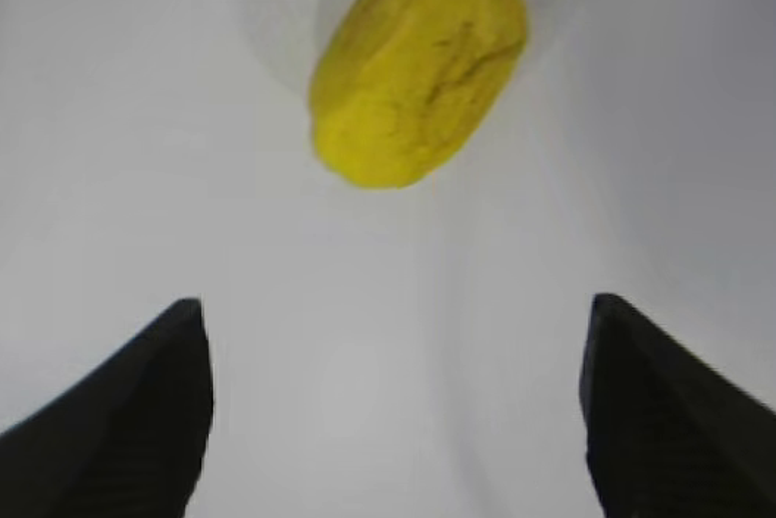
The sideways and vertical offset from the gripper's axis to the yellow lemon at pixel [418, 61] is 0.3 in right and 1.1 in up.
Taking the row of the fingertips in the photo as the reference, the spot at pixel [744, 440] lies below it.
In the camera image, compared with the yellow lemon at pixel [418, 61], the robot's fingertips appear lower.
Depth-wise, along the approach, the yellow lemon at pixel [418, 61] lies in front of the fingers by 3.3 in.
